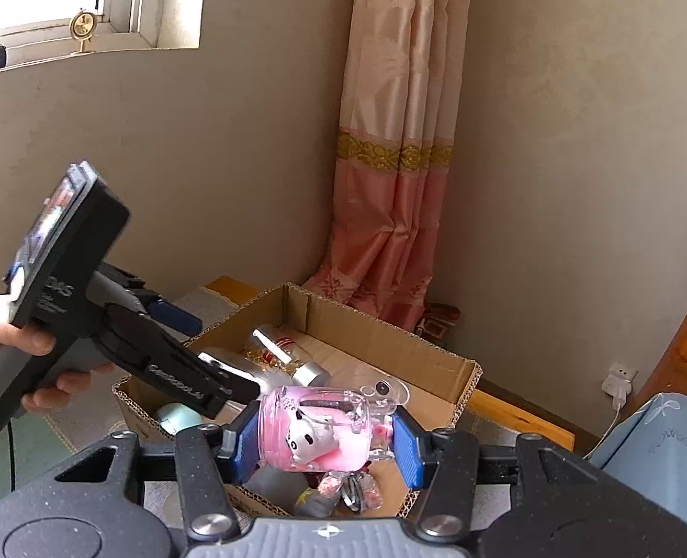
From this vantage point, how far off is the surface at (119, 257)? 48.7 cm
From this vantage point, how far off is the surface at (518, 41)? 78.1 cm
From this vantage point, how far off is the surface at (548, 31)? 72.6 cm
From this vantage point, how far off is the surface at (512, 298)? 103.0 cm
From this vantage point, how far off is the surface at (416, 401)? 40.8 cm
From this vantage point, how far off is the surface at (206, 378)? 20.7 cm
